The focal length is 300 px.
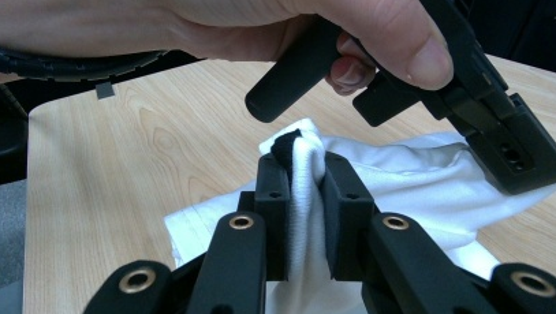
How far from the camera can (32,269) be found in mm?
196

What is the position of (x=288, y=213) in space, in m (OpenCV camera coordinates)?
(0.003, 0.016, 0.082)

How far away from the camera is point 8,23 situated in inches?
4.00

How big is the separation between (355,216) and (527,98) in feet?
1.293

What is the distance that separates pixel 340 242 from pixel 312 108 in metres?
0.282

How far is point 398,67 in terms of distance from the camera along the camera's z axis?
0.099 meters

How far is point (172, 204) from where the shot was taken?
0.238 meters

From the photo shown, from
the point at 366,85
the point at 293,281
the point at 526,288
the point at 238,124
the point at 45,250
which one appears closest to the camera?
the point at 526,288

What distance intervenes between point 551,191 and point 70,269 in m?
0.277

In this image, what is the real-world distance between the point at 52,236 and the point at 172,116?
0.565 feet

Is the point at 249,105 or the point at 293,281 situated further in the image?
the point at 249,105

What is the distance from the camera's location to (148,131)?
1.052 feet

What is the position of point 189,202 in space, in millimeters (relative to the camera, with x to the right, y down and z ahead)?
(-72, 37, 239)

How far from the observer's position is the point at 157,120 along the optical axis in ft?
1.110

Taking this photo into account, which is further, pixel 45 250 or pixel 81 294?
pixel 45 250

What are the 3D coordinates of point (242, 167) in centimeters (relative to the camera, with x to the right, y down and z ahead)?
(-3.2, 0.9, 27.0)

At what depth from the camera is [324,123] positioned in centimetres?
32.2

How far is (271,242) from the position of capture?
0.252 ft

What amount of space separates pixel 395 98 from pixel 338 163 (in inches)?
2.30

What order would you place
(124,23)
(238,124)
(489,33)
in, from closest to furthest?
(124,23)
(238,124)
(489,33)

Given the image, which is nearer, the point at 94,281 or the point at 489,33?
the point at 94,281

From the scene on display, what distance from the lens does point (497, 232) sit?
208mm
